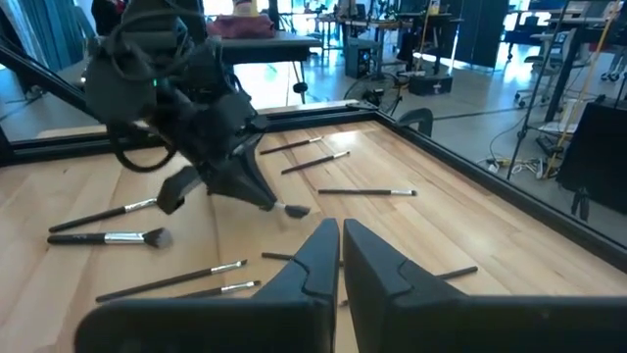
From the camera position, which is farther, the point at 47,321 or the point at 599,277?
the point at 599,277

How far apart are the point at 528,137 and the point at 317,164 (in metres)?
2.967

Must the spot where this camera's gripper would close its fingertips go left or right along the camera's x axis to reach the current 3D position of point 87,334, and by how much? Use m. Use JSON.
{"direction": "left", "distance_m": 0.035}

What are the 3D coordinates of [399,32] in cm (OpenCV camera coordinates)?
(123.5, -203.5, 441.8)

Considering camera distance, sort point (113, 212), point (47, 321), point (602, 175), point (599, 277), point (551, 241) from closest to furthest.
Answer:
point (47, 321) → point (599, 277) → point (551, 241) → point (113, 212) → point (602, 175)

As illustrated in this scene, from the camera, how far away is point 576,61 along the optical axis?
2938 millimetres

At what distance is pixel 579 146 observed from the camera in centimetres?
190.9

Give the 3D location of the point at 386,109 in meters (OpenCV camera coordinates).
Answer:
(0.682, -0.625, 2.865)

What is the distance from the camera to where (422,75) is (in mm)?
4082

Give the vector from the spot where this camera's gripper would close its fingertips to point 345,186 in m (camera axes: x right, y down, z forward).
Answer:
(0.041, -0.007, 0.366)

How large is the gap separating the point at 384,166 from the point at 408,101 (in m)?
3.528

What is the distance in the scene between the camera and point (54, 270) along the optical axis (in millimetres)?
328

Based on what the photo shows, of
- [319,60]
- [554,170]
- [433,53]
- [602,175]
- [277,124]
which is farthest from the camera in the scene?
[319,60]

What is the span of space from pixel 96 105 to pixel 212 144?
110 millimetres

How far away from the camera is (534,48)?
4.493 m

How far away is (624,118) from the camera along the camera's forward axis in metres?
1.669

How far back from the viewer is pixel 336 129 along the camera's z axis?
26.99 inches

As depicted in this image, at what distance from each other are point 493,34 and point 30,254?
528.2 centimetres

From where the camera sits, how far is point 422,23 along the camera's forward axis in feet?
13.269

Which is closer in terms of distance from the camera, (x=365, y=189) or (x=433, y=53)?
(x=365, y=189)

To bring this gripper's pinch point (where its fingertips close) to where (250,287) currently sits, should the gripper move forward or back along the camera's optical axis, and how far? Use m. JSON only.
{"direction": "forward", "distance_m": 0.198}

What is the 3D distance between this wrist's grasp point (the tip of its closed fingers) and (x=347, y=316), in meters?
0.200

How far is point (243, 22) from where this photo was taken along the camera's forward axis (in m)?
0.984

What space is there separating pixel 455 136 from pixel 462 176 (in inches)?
102.94

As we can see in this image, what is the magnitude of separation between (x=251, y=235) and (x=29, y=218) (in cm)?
29.5

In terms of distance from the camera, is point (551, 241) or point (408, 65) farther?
point (408, 65)

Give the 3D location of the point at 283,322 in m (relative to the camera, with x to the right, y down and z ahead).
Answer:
(-0.003, 0.016, 0.035)
